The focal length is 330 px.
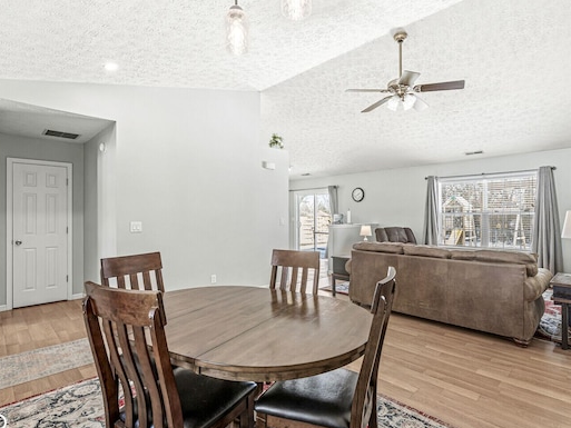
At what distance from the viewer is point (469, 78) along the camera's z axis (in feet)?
13.5

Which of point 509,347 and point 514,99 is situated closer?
point 509,347

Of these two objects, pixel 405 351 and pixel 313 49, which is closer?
pixel 405 351

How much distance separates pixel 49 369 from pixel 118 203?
1674 mm

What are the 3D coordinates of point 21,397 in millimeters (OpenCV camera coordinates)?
(-1770, 1239, 2302)

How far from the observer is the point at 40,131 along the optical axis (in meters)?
4.33

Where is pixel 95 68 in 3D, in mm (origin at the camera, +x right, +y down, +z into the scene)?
(-1761, -1356, 3166)

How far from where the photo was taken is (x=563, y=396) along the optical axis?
209cm

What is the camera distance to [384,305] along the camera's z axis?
1.17 metres

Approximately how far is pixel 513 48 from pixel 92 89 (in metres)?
4.59

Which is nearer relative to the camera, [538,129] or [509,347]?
[509,347]

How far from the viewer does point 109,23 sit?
8.06 ft

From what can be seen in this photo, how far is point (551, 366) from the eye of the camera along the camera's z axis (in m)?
2.50

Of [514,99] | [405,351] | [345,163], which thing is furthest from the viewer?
[345,163]

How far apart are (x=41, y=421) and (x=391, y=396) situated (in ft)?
7.13

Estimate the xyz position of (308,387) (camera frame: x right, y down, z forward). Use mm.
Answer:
(105, 756, 1413)

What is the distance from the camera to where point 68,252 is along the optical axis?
16.2 feet

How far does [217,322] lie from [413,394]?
1.56m

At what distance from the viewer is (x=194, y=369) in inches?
45.3

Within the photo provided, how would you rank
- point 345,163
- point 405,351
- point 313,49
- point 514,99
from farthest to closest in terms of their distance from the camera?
point 345,163 > point 514,99 > point 313,49 > point 405,351

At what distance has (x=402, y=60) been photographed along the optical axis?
3974mm

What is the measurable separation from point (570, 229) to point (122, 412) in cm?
375

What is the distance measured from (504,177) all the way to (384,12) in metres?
4.86
